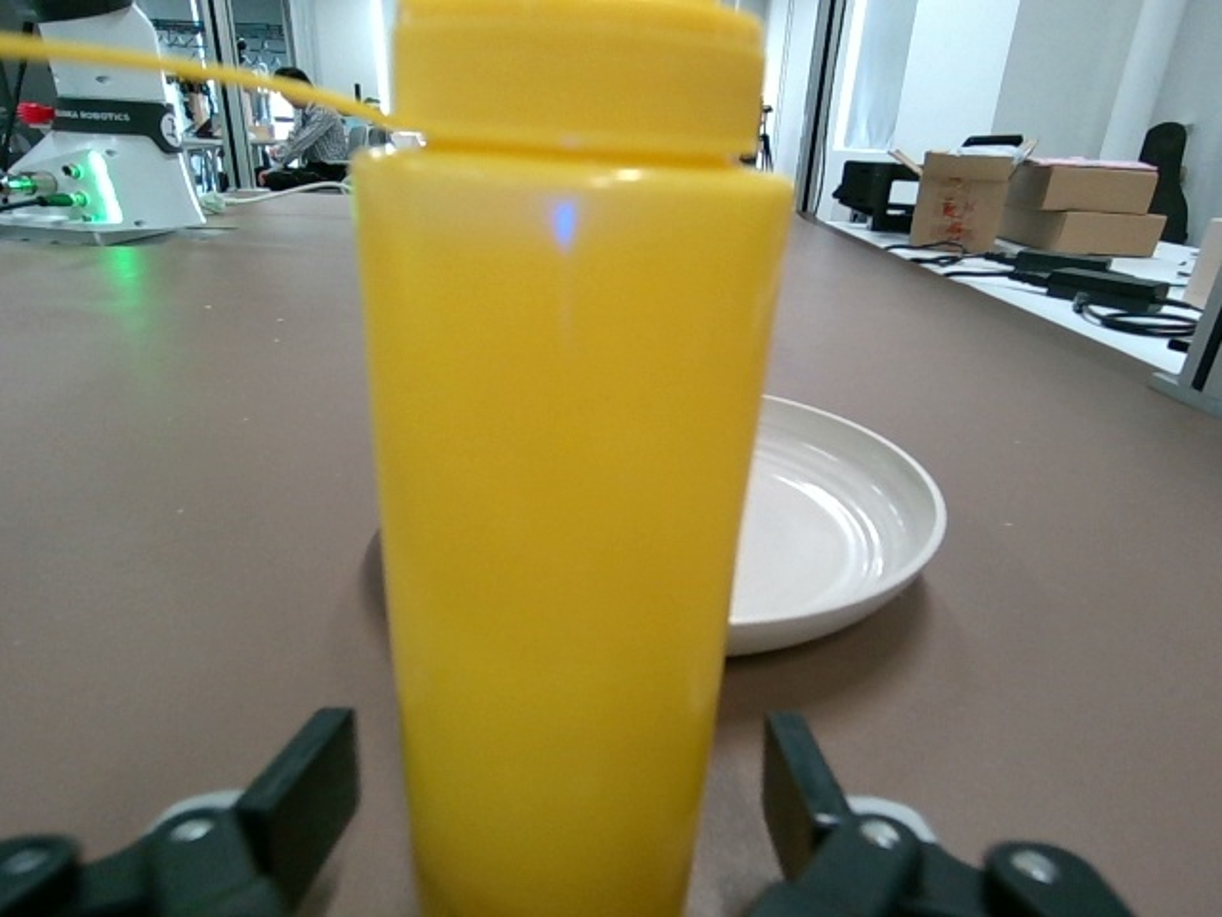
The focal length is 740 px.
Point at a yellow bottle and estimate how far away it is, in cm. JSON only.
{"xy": [569, 258], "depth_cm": 7.5}
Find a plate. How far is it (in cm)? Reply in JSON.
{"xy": [846, 516], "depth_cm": 27.7}
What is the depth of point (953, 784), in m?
0.176
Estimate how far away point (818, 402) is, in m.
0.436
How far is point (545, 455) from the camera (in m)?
0.084
